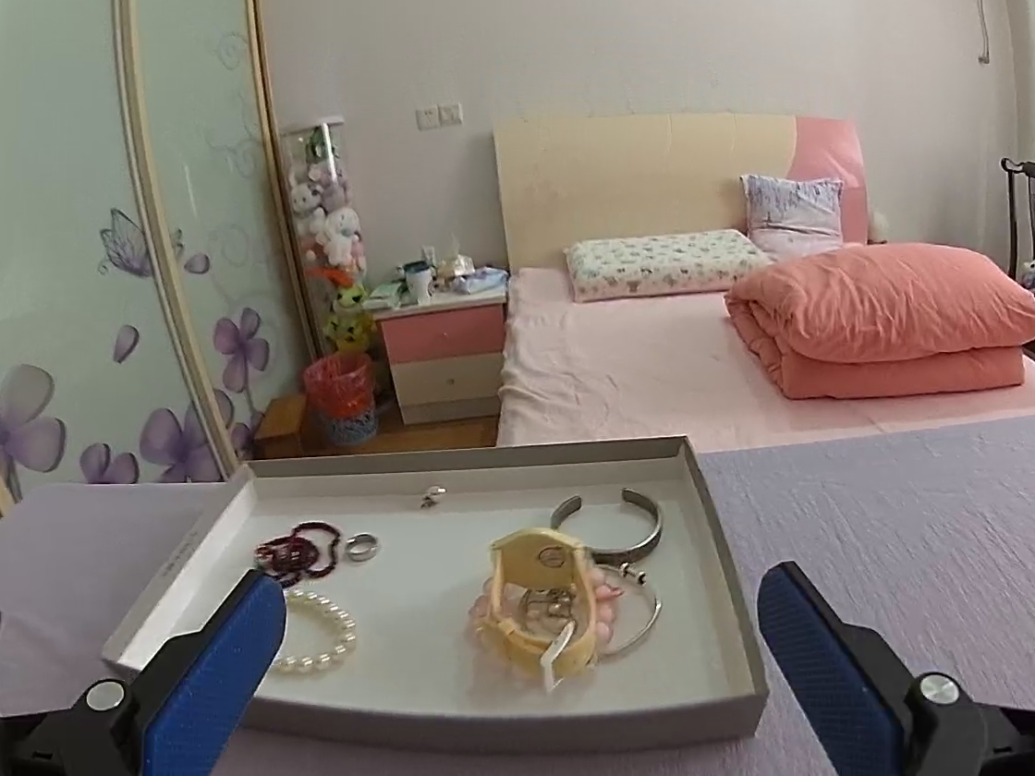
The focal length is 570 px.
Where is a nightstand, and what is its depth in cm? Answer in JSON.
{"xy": [444, 347], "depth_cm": 198.0}
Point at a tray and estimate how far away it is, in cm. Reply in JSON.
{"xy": [419, 685], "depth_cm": 24.9}
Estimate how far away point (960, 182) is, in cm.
191.9
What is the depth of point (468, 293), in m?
1.949
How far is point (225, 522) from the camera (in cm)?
36.2
